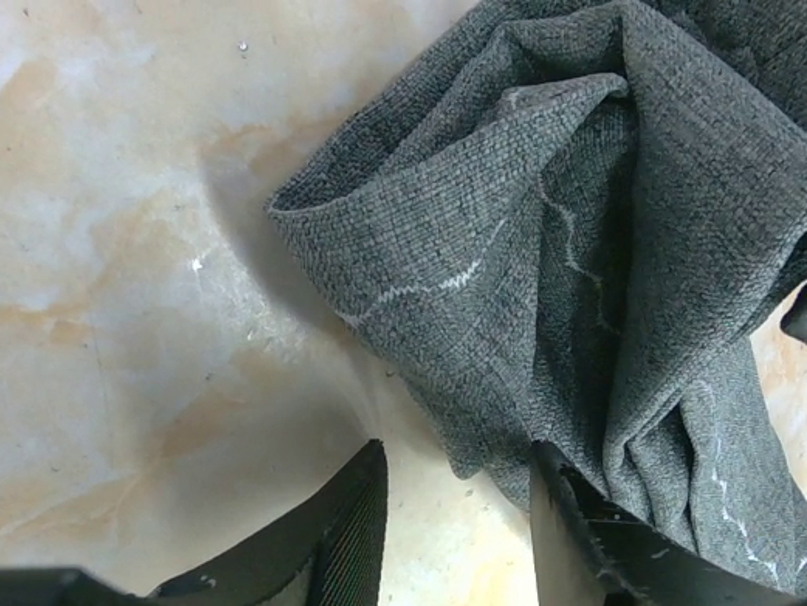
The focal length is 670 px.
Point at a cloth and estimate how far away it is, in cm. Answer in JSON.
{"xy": [559, 217], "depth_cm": 13.3}
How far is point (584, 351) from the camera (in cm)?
14.9
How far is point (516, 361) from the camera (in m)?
0.130
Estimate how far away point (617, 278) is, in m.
0.144
